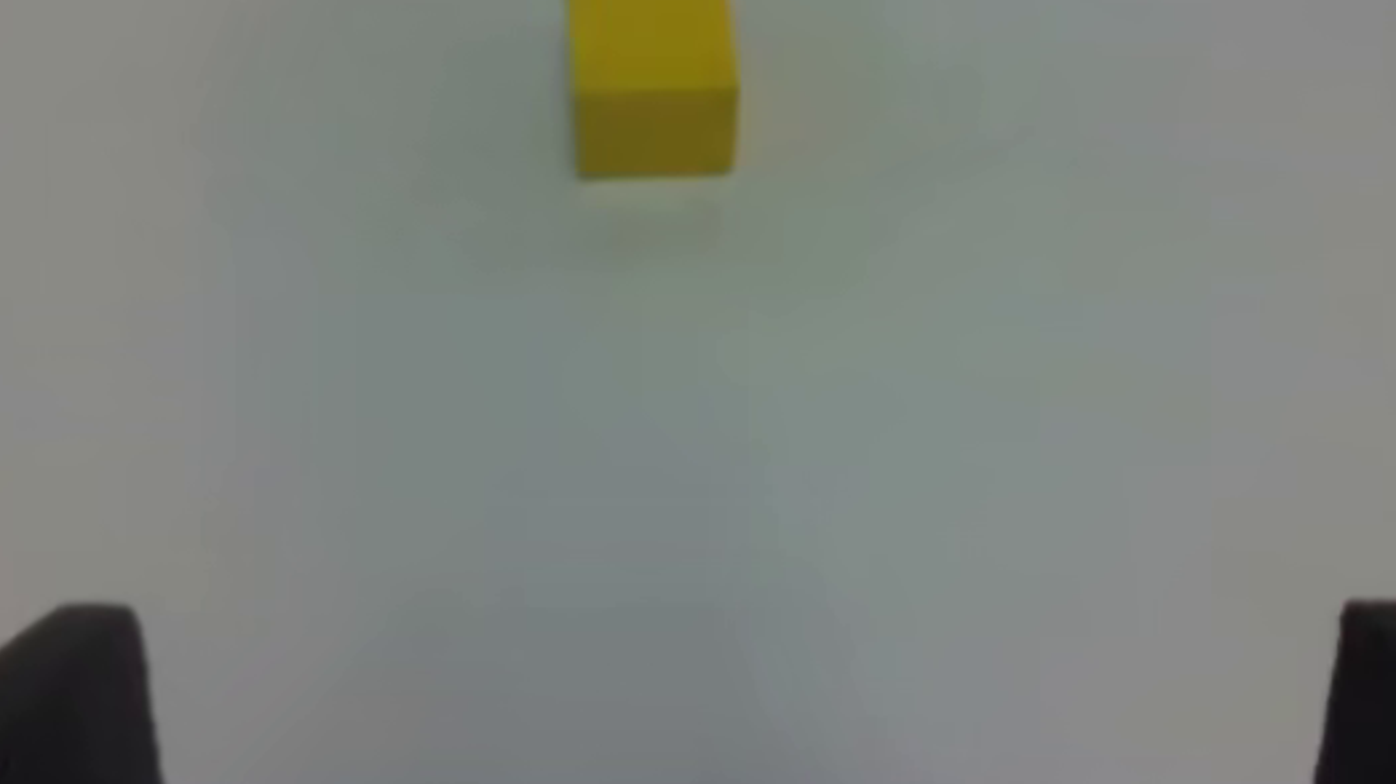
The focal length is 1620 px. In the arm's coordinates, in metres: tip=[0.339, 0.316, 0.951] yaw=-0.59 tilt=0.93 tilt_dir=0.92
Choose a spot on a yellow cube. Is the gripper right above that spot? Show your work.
Yellow cube: at (648, 22)
Going straight down, the gripper lands: below the image
Error right in the image: about -0.002 m
Error up in the image: about 0.201 m
Image right, in the arm's axes = (cos(yaw), sin(yaw)) = (cos(-0.59), sin(-0.59)) = (0.831, -0.556)
Image up, in the arm's axes = (-sin(yaw), cos(yaw)) = (0.556, 0.831)
Move = error right * image right + error up * image up = -0.002 * (0.831, -0.556) + 0.201 * (0.556, 0.831) = (0.110, 0.168) m
Target = tip + move = (0.339, 0.316) + (0.110, 0.168) = (0.449, 0.484) m
Distance to move = sqrt(0.110^2 + 0.168^2) = 0.201 m
Lined up (within 0.02 m)? 0.201 >= 0.02, so no
